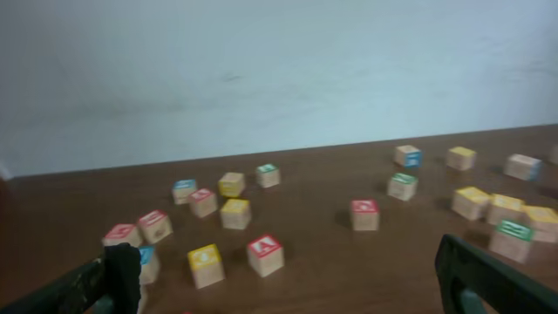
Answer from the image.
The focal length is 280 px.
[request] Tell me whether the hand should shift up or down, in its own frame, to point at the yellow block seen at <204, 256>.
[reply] down
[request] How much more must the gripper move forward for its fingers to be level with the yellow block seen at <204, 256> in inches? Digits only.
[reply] 6.6
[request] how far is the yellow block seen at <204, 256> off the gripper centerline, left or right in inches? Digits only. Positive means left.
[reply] 3.3
